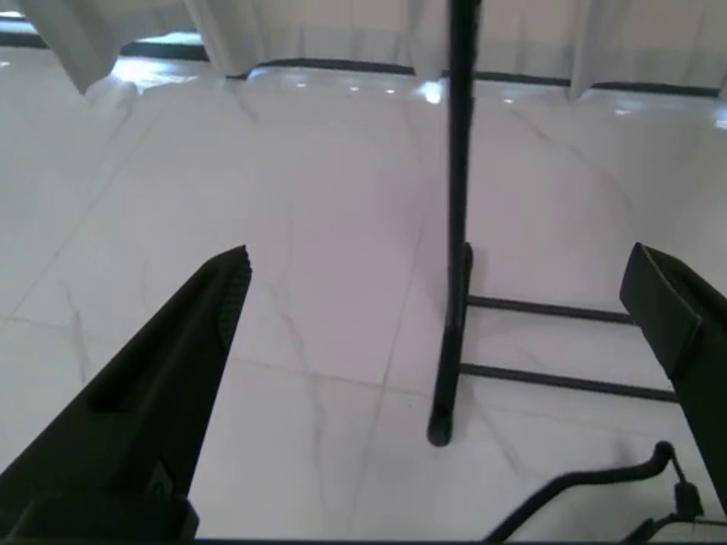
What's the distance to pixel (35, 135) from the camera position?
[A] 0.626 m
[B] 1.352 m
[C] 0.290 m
B
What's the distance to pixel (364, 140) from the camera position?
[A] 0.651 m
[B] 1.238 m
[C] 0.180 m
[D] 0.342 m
B
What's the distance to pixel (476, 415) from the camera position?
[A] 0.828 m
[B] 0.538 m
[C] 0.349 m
A
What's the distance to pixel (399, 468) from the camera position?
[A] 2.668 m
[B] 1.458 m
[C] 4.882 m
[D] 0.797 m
D
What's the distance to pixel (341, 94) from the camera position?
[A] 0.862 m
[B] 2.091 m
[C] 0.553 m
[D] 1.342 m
D
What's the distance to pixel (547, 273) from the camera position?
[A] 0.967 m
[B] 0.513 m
A
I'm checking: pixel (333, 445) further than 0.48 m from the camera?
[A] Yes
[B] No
A
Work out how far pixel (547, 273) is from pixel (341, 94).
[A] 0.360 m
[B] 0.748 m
B
